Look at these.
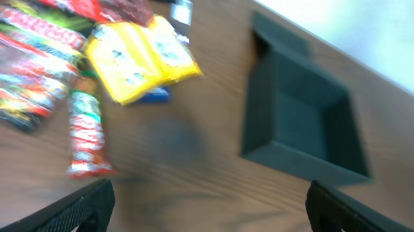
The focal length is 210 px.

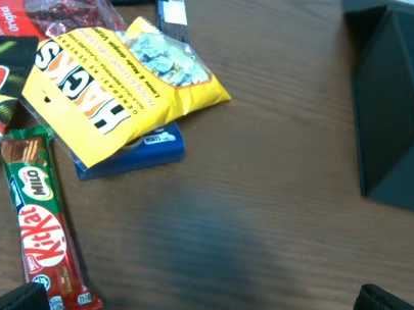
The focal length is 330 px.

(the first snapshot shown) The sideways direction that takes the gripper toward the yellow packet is left.
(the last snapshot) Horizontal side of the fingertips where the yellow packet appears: left
